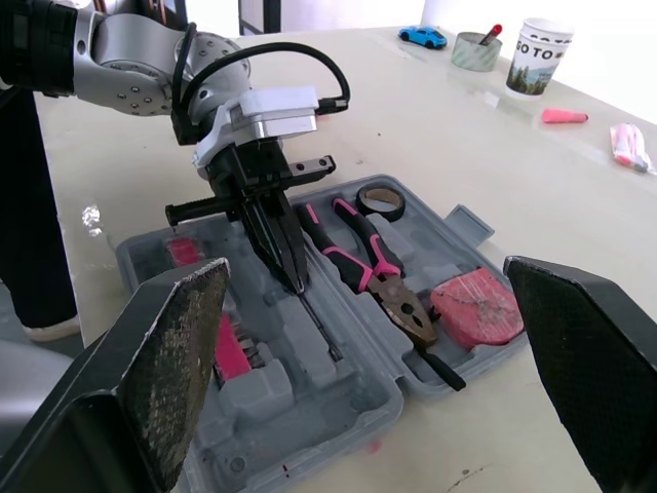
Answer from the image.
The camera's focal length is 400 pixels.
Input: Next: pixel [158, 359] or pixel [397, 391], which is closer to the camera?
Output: pixel [158, 359]
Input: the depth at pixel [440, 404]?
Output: 246 millimetres
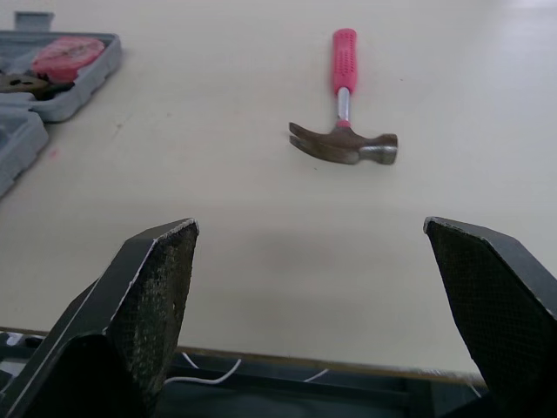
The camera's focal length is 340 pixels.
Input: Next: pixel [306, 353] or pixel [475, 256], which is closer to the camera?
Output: pixel [475, 256]
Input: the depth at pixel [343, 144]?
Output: 237 millimetres
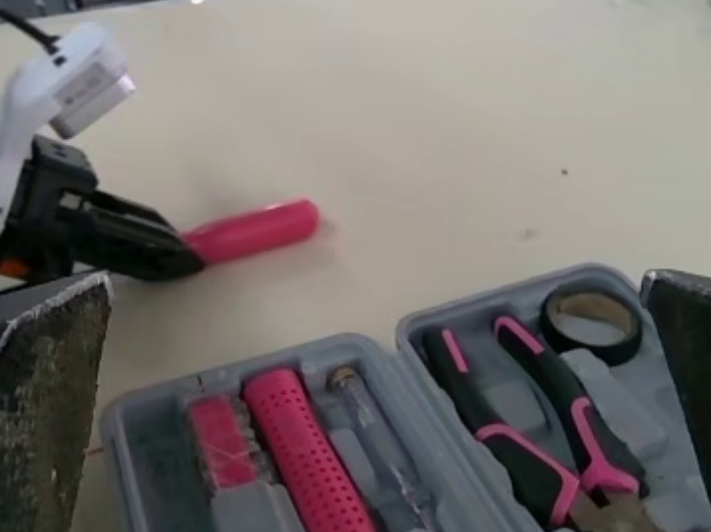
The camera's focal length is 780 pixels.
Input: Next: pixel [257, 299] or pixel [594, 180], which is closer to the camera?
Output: pixel [257, 299]
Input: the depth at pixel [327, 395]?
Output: 327 millimetres
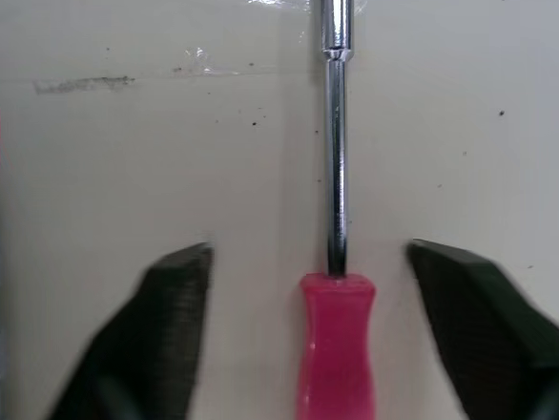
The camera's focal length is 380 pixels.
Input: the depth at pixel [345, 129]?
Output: 98 millimetres
